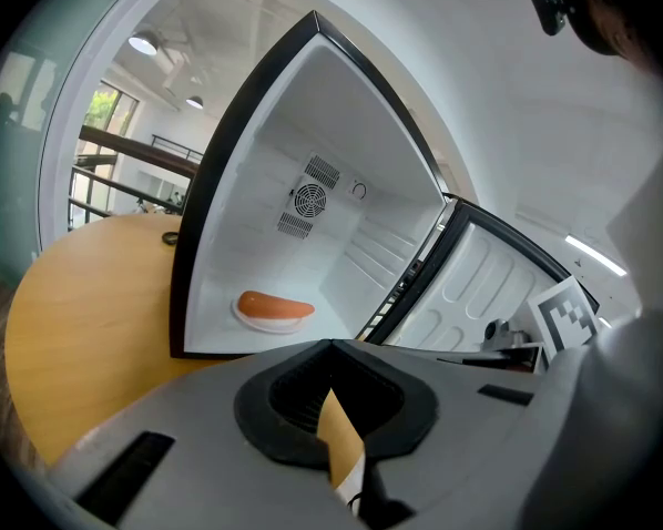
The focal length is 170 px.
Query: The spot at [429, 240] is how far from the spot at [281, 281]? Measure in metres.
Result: about 0.394 m
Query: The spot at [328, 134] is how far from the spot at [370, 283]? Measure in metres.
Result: about 0.348 m
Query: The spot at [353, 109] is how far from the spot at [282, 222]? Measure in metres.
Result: about 0.275 m
